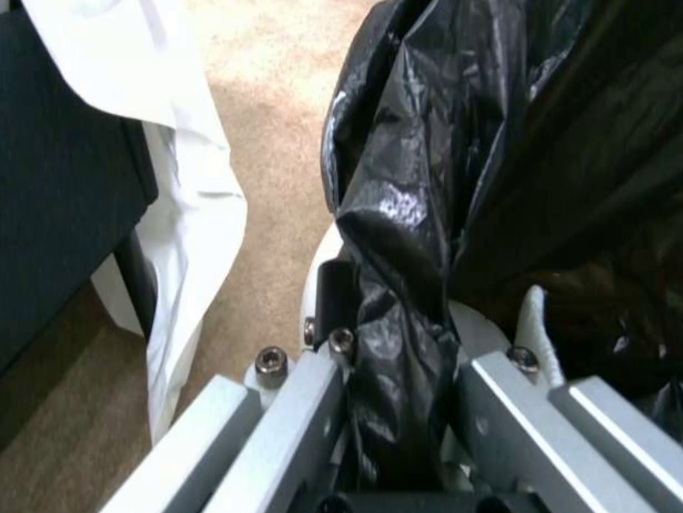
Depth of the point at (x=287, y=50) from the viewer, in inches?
Looks like 39.5 in.

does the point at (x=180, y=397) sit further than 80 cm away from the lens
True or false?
False

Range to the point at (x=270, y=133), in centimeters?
Looks like 76.5 cm.

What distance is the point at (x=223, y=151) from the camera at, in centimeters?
35.8 cm, roughly.

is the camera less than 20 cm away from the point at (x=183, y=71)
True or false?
False

